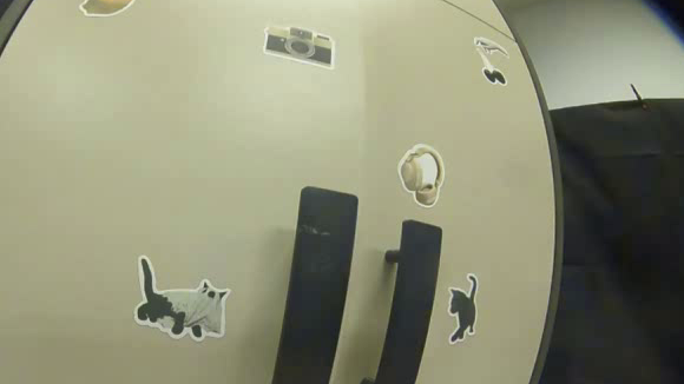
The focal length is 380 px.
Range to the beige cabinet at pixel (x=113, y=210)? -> 0.170m.
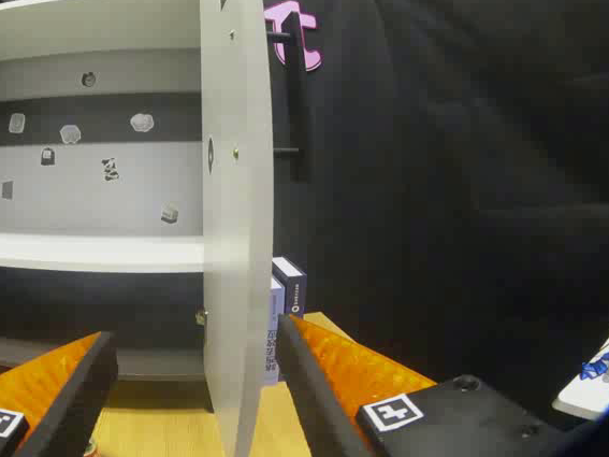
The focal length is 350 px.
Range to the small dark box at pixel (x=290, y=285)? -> 0.555m.
